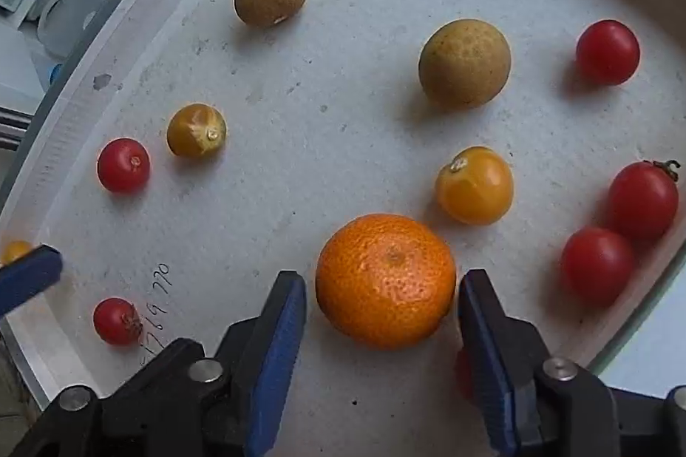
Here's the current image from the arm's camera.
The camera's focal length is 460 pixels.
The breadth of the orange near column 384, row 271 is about 0.04 metres.
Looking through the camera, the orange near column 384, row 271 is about 0.11 metres away.
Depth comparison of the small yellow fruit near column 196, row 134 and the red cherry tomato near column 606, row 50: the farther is the small yellow fruit.
